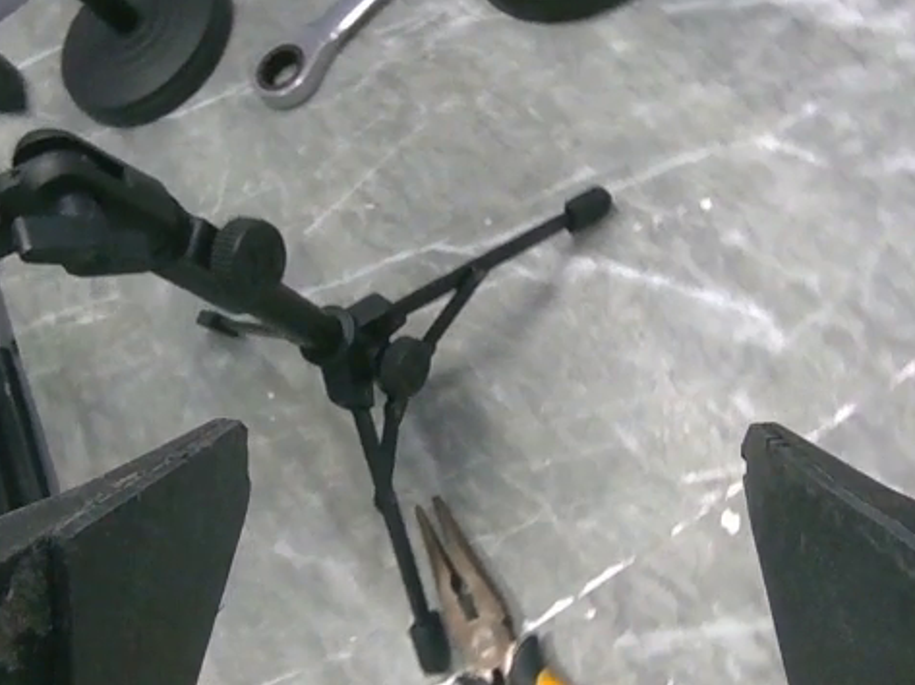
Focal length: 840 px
If someone meant to list the tripod leg near (432, 647) and the wrench near (289, 74) from left to right but mistakenly went right to left, which would they name first, the tripod leg near (432, 647) or the wrench near (289, 74)?
[A] the tripod leg
[B] the wrench
[A] the tripod leg
If your eyes travel down the frame, which of the wrench near (289, 74) or the tripod leg near (432, 647) is the final one they meet?
[A] the wrench
[B] the tripod leg
[B] the tripod leg
If a sheet were pulled sideways across the picture so it covered the wrench near (289, 74) before the tripod leg near (432, 647), which side would it come from, left or right?
[A] left
[B] right
[A] left
